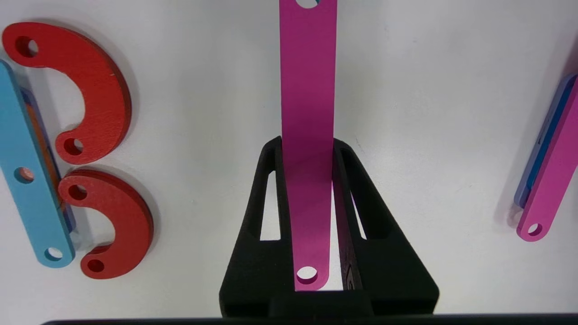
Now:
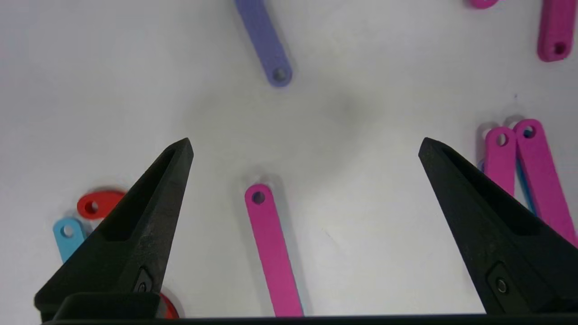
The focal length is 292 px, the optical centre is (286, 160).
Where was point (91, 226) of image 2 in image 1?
[28, 79]
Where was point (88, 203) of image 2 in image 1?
[21, 39]
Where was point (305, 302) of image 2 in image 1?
hidden
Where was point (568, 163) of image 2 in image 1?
out of view
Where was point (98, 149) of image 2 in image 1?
out of view
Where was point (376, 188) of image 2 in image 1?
[434, 88]
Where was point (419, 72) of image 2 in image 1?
out of view
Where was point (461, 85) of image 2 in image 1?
out of view
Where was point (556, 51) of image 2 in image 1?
out of view
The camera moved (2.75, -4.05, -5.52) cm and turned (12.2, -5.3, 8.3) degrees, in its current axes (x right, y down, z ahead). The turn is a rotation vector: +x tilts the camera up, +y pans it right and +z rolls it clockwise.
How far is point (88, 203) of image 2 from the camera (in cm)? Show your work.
In image 1: (21, 39)
Lens distortion: small
Corrected for the turn = (21, 39) rotated by (-12.2, 5.3, -8.3) degrees = (69, 145)
Disparity in y = 145 - 203 = -58 px
Pixels from centre = 145 - 160 = -15 px
Depth = (focal length * move down - pixels from centre * move ahead) / disparity = (292 * (-4.05) - (-15) * (-5.52)) / (-58) = (-1182.6 - 82.8) / (-58) = -1265.4 / (-58) = 21.8 cm
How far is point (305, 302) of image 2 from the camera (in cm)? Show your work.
In image 1: hidden, so can't triangulate
Depth ~ 22.8 cm
